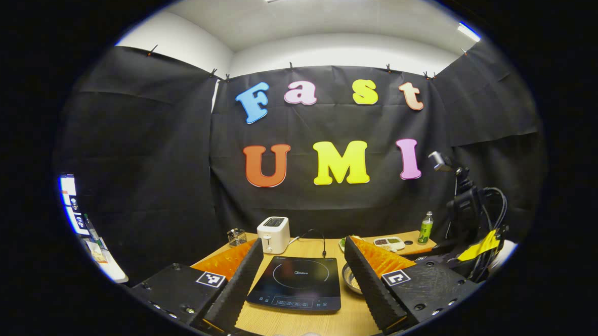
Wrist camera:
Prompt: What's the depth of the point at 409,143 in this frame? Tell me briefly.
Response: Looking through the camera, the point at 409,143 is about 85.3 centimetres away.

Prompt: Compute the depth of the point at 344,186 in camera coordinates. Tell me briefly.
Response: Relative to the camera, the point at 344,186 sits at a depth of 90.7 centimetres.

Prompt: Give me the range from the camera to the point at 377,58. Tell me briefly.
Response: The distance between the lens and the point at 377,58 is 98.7 centimetres.

Prompt: what is distance of the point at 238,140 to the camera
Tell me briefly.
Response: The estimated depth of the point at 238,140 from the camera is 99.4 centimetres.

Prompt: Would you say the point at 327,124 lies more than 40 centimetres from where the camera is?
Response: yep

Prompt: depth of the point at 222,115
Tell me briefly.
Response: The point at 222,115 lies at roughly 99.3 centimetres from the camera.

Prompt: Give the depth of the point at 216,163 relative to the camera. Tell me briefly.
Response: The estimated depth of the point at 216,163 from the camera is 95.4 centimetres.

